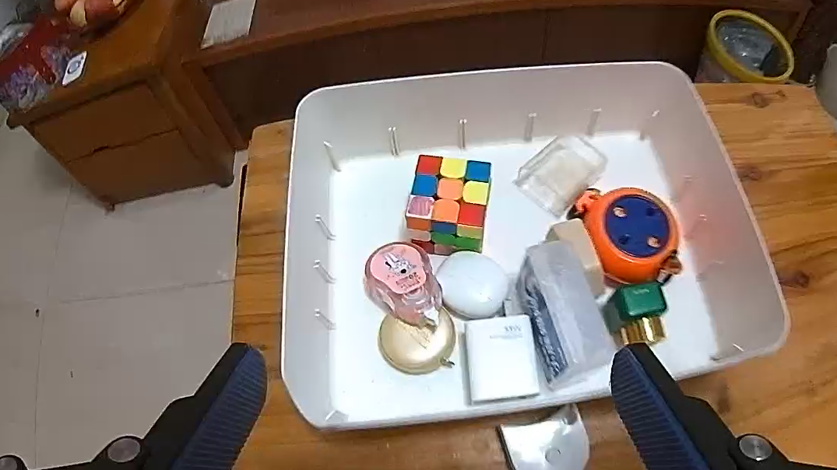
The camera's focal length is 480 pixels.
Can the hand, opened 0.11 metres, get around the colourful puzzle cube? Yes
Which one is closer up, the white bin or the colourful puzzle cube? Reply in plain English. The colourful puzzle cube, by the look of it.
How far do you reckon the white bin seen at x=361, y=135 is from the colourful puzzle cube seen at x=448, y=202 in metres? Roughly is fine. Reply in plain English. Approximately 0.11 metres.
